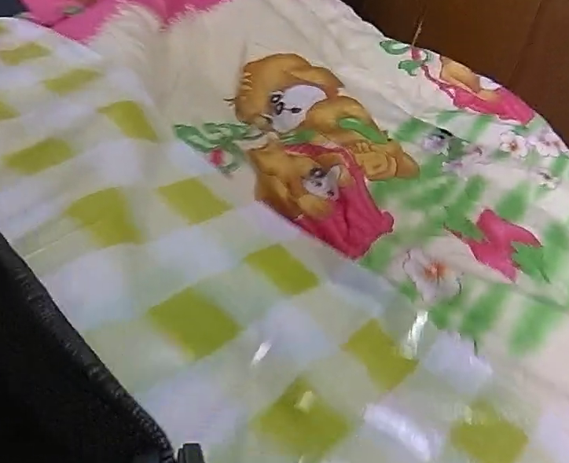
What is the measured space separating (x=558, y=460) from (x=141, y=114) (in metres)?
0.49

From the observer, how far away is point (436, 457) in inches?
14.88

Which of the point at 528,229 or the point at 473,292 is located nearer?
the point at 473,292

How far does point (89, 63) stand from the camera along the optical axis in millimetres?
623

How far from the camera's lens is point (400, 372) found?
1.423 ft

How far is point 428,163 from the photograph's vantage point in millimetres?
716

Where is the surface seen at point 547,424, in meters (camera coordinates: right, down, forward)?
(0.218, 0.143, 0.422)

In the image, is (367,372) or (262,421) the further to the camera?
(367,372)

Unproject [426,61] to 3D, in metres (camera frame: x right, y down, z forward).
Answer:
(0.247, -0.288, 0.950)

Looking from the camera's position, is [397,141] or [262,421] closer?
[262,421]

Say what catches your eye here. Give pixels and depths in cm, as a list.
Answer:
- checked quilt (250,262): 47.2 cm

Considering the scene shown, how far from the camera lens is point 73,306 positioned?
0.36 meters

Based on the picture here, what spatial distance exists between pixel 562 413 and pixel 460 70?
670 millimetres

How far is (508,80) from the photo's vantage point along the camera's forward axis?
1.97 metres

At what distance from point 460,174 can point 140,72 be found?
415mm

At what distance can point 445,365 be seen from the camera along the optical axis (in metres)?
0.45

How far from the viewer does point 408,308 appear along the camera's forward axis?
0.48m

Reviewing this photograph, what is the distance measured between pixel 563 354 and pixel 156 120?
46.4 cm
